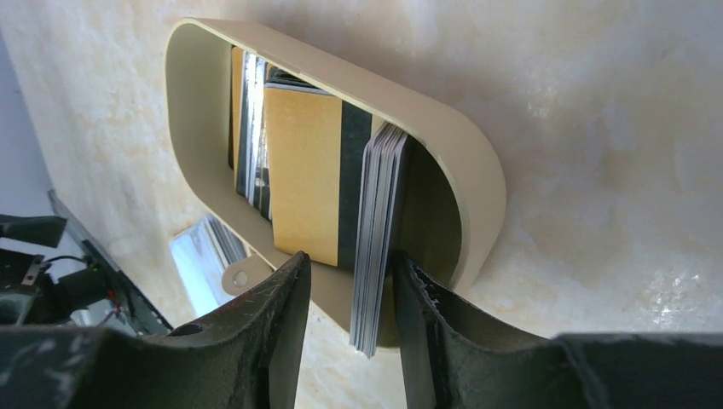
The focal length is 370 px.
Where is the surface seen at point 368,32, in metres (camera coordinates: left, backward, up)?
(-0.003, -0.160, 0.076)

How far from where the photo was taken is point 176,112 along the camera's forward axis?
21.4 centimetres

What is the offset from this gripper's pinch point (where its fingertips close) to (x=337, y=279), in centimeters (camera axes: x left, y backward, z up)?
(0.8, -2.9, -1.5)

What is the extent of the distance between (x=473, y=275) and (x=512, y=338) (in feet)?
0.232

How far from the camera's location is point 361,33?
0.163m

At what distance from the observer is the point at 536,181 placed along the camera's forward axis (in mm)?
134

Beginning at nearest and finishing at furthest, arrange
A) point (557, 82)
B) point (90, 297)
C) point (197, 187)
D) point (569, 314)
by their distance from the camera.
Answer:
point (557, 82), point (569, 314), point (197, 187), point (90, 297)

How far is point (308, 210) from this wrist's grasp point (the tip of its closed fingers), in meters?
0.036

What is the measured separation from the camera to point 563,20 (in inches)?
4.50

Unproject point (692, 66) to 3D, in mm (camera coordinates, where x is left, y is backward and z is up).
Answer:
(-90, -99, 38)

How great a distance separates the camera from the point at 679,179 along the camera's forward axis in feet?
0.355

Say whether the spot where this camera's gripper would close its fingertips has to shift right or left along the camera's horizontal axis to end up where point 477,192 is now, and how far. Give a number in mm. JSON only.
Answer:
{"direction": "right", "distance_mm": 42}

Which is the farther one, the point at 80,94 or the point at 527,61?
the point at 80,94

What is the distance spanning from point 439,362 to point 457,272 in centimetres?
5.9

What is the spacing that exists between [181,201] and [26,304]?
0.192 meters

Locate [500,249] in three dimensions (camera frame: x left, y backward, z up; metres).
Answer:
(-0.057, -0.153, -0.017)

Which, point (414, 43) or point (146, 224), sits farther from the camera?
point (146, 224)

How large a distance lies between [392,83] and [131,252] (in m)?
0.516

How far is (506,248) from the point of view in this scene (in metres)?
0.150

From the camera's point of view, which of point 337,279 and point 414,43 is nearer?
point 414,43

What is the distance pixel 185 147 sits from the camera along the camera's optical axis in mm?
223

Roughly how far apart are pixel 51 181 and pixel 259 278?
762 millimetres

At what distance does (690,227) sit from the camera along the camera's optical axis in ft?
0.360

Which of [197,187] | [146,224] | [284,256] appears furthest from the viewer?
[146,224]

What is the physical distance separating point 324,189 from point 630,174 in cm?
11.2

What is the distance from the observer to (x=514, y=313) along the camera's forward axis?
0.516 feet

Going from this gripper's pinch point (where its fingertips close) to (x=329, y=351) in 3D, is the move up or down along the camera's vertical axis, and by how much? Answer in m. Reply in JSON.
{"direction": "down", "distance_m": 0.082}
